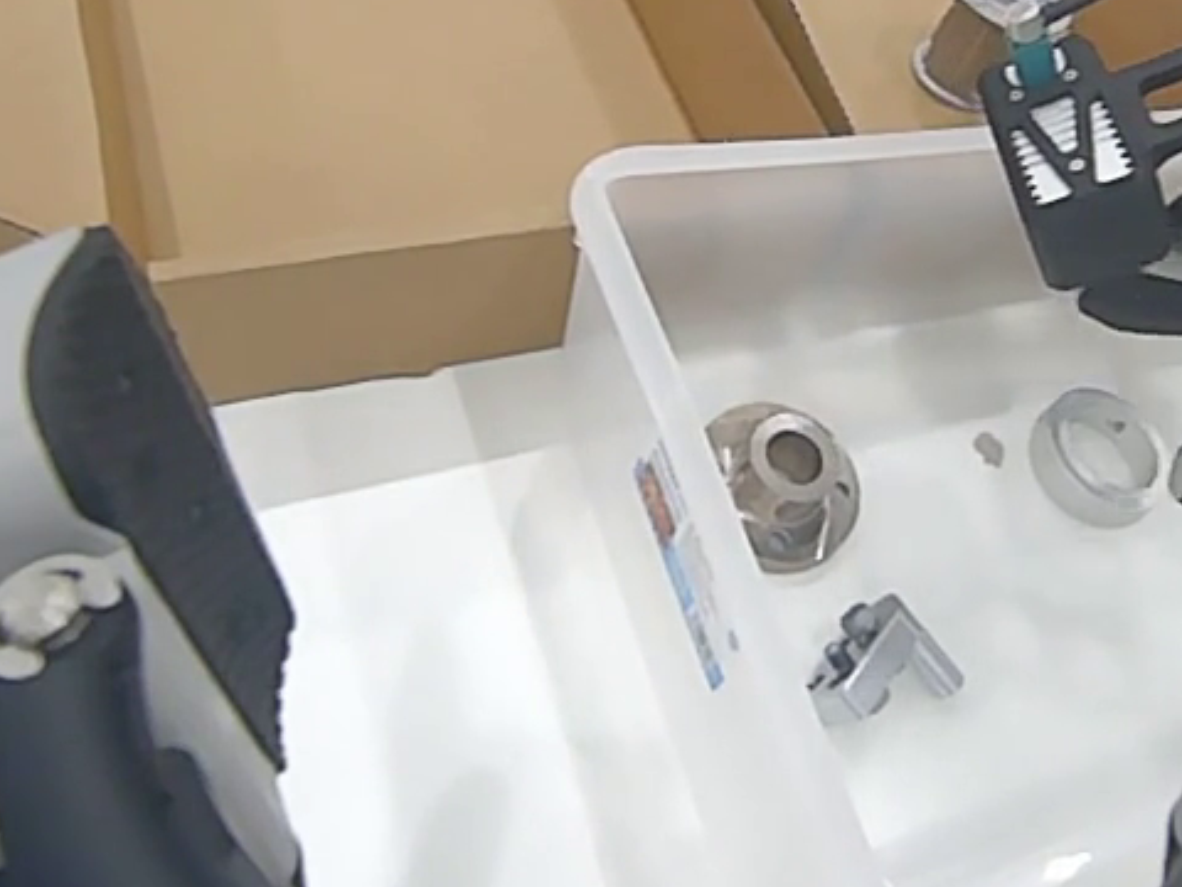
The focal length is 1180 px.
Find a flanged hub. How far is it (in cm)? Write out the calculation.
Pixel: (784, 491)
Edge pixels: (760, 404), (825, 562)
Span in the image = √((825 − 760)² + (562 − 404)²) = 171 px
True span ≈ 5.3 cm
Depth = focal length × true span / span in the image = 1180 × 5.3 / 171 = 36.6 cm
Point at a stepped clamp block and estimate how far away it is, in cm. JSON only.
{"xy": [882, 664], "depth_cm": 34.8}
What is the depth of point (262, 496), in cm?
34.0
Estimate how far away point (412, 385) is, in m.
0.375
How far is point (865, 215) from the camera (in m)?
0.382
